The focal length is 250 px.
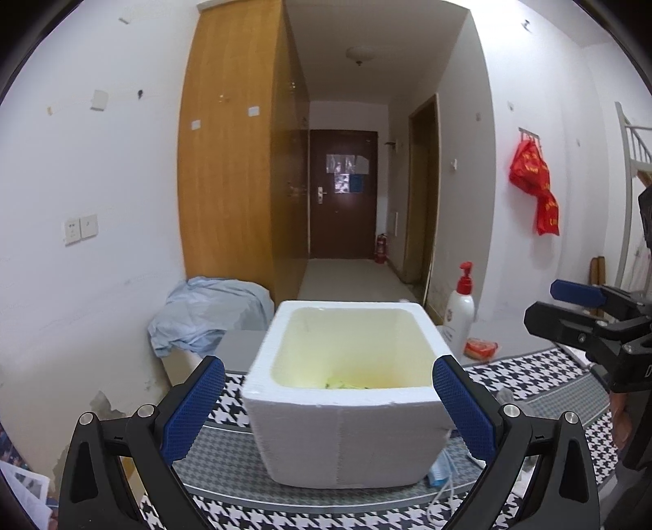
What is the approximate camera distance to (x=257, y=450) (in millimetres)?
264

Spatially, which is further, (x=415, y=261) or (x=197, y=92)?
(x=415, y=261)

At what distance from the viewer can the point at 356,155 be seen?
3.429m

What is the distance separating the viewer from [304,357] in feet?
1.036

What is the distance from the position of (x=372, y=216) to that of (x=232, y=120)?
291.7cm

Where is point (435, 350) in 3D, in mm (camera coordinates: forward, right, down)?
(216, 101, 64)

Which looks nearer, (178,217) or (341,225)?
(178,217)

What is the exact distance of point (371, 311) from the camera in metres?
0.304

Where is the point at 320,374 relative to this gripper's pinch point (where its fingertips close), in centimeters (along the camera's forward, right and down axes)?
(19.9, -1.1, 9.1)

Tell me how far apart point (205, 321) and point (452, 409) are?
3.752 feet

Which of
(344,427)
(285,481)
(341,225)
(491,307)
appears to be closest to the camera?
(344,427)

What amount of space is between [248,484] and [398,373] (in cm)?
23.8

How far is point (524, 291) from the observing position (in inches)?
52.57

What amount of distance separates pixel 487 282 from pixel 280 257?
4.358 feet

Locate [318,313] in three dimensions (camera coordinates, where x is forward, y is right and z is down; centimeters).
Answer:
(30.7, -1.2, 3.7)

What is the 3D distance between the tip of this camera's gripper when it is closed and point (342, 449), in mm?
113

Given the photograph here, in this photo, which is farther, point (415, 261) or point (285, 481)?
point (415, 261)

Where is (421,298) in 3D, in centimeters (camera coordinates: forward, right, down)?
(252.1, 98.4, 16.2)

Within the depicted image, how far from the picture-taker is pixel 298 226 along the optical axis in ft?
8.357

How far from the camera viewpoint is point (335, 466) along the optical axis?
18.7cm

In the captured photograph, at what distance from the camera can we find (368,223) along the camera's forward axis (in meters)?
3.785

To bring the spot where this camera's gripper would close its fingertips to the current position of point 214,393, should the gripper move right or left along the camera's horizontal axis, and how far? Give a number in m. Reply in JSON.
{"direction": "left", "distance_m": 0.049}

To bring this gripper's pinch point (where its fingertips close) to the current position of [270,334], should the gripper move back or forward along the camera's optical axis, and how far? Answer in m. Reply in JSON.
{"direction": "forward", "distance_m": 0.115}

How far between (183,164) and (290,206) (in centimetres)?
98.9

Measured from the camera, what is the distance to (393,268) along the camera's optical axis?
3.433 meters

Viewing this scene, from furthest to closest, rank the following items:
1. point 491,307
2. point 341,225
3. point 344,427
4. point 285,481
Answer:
point 341,225 > point 491,307 > point 285,481 > point 344,427

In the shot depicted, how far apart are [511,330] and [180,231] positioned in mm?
1655
